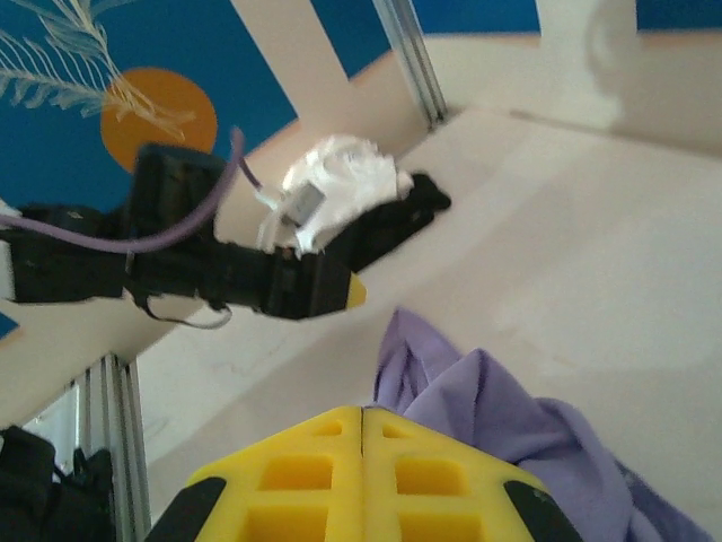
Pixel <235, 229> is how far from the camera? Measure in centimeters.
76.4 cm
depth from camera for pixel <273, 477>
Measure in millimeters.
70 mm
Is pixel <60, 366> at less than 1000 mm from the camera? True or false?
true
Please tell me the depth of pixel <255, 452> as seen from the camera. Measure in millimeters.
72 mm
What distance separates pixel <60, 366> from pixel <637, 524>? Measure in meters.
0.792 m
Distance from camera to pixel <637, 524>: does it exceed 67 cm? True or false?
false
